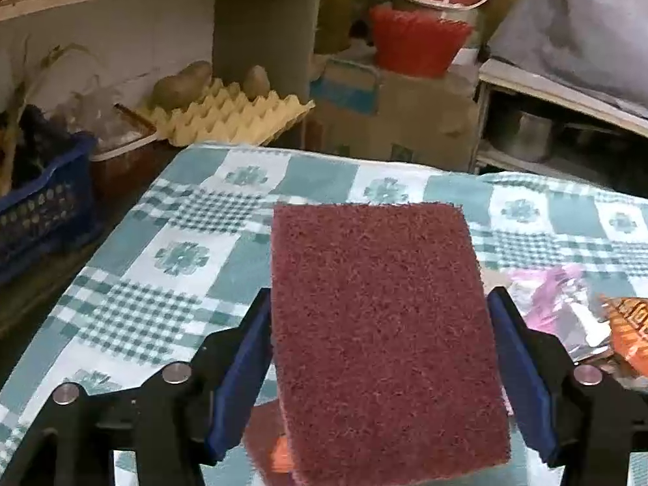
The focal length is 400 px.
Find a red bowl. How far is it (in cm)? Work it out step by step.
Position in the image: (419, 43)
Endpoints: (373, 36), (459, 49)
Span in pixels = sqrt((459 - 373)^2 + (49 - 36)^2) = 87 px
Actual span: about 18.5 cm
Distance from the camera = focal length * actual span / span in pixels = 400 * 18.5 / 87 = 85.1 cm
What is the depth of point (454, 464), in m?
0.080
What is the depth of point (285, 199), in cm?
41.0
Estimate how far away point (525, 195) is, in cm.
47.9
